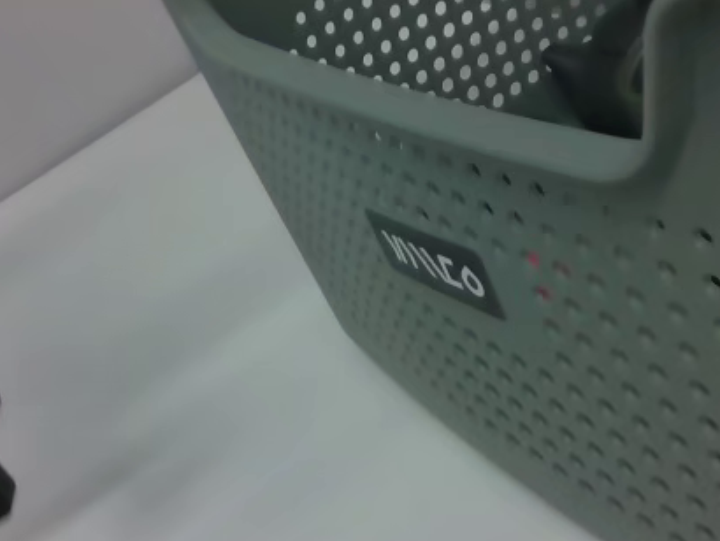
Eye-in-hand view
**Question:** Between pixel (86, 120) and pixel (7, 276), what's the distance? Answer in cm.
**Answer:** about 16.2 cm

**Question:** Depth-wise, pixel (589, 283) or pixel (206, 526): which comes first?
**Answer:** pixel (589, 283)

**Question:** How far into the scene is pixel (241, 14), counting from the camera? Answer in cm.
**Answer:** about 41.7 cm

**Question:** I'm trying to figure out if pixel (313, 153) or pixel (638, 201) is closer to the camera. Which?
**Answer:** pixel (638, 201)

